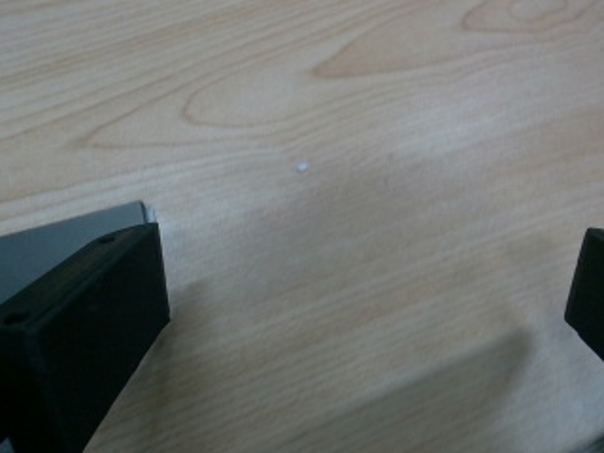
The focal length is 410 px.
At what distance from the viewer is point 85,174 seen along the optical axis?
11.8 centimetres

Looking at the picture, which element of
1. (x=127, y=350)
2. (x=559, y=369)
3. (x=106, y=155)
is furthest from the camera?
(x=106, y=155)

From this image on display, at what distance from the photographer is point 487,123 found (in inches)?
4.91

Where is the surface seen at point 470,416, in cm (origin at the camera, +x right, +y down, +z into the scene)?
(4.0, 4.5, 9.4)

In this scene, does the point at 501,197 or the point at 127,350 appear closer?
the point at 127,350

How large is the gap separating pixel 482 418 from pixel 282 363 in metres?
0.049

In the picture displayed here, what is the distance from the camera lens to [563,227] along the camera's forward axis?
0.112 metres

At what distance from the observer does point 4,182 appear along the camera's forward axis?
0.385 feet

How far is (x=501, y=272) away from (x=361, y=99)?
2.61 inches

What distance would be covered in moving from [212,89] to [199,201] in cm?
3.8

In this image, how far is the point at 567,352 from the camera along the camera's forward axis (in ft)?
0.326

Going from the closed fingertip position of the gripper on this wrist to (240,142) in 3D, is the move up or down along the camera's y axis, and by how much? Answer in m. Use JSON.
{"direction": "up", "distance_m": 0.032}

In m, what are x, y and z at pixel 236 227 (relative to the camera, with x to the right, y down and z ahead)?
(-0.017, 0.000, 0.112)

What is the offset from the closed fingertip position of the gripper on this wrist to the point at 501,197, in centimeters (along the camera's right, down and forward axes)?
(4.1, -1.6, 0.3)

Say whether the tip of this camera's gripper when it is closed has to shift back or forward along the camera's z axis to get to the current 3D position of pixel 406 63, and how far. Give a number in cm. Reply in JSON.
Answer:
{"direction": "forward", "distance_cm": 2.1}

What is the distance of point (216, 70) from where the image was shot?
132 mm

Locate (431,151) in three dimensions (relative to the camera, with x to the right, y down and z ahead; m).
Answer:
(0.039, -0.022, 0.121)

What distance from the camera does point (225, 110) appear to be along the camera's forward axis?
126mm

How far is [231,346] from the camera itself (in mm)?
101

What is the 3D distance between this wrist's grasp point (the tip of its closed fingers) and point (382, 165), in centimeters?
2.7

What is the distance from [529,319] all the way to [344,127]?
74 millimetres

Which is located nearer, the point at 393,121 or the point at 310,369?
the point at 310,369

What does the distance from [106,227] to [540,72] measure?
5.61 inches

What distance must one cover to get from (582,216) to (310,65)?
3.72 inches

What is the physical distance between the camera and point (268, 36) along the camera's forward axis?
137mm

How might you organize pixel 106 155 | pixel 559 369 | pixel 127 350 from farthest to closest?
pixel 106 155 → pixel 559 369 → pixel 127 350

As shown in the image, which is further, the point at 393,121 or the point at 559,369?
the point at 393,121
